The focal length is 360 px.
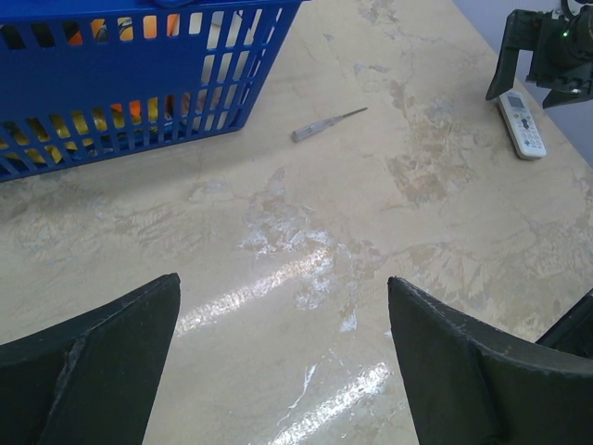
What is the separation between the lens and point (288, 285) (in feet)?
1.259

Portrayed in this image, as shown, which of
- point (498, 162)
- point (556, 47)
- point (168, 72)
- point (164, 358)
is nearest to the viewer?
point (164, 358)

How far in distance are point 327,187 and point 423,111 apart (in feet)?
0.757

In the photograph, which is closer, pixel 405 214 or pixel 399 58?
pixel 405 214

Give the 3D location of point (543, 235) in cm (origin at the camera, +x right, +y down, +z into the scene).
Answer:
(35.3, 1.5, 52.4)

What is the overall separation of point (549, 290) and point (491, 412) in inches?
20.30

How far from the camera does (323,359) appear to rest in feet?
1.192

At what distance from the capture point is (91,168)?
0.372m

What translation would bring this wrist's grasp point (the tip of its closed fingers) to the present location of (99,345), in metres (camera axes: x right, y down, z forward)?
(-0.041, 0.005, -0.061)

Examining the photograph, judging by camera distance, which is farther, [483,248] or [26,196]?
[483,248]

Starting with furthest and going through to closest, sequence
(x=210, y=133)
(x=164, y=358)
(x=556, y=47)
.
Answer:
(x=556, y=47), (x=210, y=133), (x=164, y=358)

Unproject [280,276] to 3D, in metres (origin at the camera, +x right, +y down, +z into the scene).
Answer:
(-0.024, 0.054, 0.385)

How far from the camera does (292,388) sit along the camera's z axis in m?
0.343

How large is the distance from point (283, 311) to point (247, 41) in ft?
0.839

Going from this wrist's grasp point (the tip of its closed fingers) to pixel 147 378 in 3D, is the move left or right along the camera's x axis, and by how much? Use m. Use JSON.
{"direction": "left", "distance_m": 0.042}

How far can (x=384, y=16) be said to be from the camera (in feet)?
2.068

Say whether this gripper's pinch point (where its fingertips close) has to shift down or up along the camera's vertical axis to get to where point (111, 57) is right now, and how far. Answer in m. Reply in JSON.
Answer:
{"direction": "up", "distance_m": 0.145}

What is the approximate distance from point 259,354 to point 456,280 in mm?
260

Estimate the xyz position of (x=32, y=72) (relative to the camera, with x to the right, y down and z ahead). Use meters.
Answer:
(-0.183, -0.104, 0.243)

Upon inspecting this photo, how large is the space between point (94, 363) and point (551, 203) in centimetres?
64.8

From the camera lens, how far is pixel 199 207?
1.278 feet

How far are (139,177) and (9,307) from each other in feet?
0.535

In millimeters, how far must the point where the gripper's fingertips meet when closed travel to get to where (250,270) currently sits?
236

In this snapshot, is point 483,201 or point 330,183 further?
point 483,201

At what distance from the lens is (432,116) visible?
558 millimetres

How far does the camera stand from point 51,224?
1.115ft

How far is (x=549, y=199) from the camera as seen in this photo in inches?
22.06
